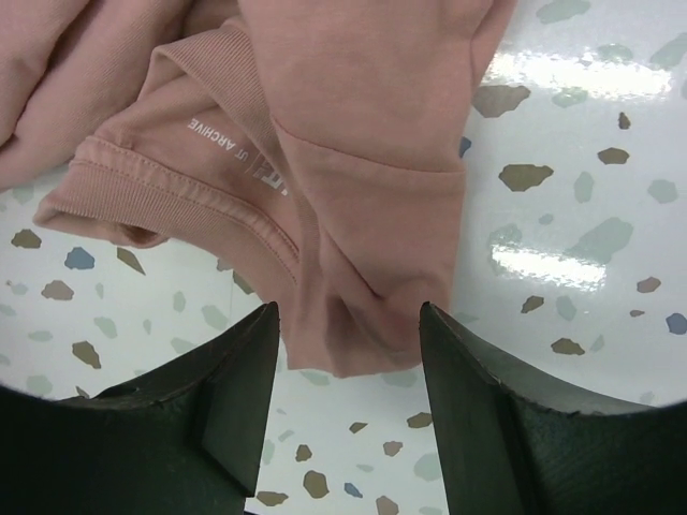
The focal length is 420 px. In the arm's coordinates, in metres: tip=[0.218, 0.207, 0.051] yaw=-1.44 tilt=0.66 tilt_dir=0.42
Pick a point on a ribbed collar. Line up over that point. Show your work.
Ribbed collar: at (140, 182)
Going straight down, the gripper lands at: (358, 298)
Gap right in the picture ≈ -0.077 m
Gap up in the picture ≈ 0.045 m
Picture right, in the arm's axes = (cos(yaw), sin(yaw)) = (cos(-1.44), sin(-1.44)) = (0.130, -0.991)
Picture up, in the arm's axes = (-sin(yaw), cos(yaw)) = (0.991, 0.130)
Move = gap right * picture right + gap up * picture up = -0.077 * (0.130, -0.991) + 0.045 * (0.991, 0.130) = (0.035, 0.082) m
Goal = tip + move = (0.218, 0.207) + (0.035, 0.082) = (0.253, 0.289) m
Distance to move = sqrt(0.035^2 + 0.082^2) = 0.089 m
Already lined up (within 0.02 m)? 0.089 >= 0.02, so no
